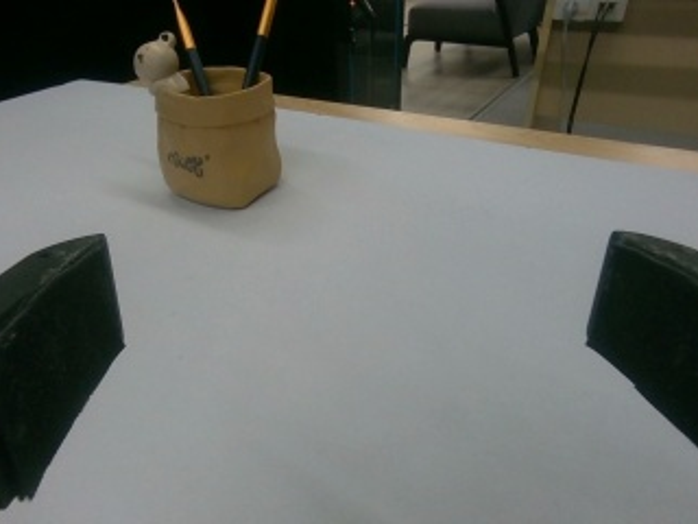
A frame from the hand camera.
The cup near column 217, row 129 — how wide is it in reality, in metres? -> Approximately 0.078 metres.
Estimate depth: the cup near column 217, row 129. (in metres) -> Approximately 0.290 metres.
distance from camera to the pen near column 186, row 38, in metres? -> Approximately 0.327 metres.
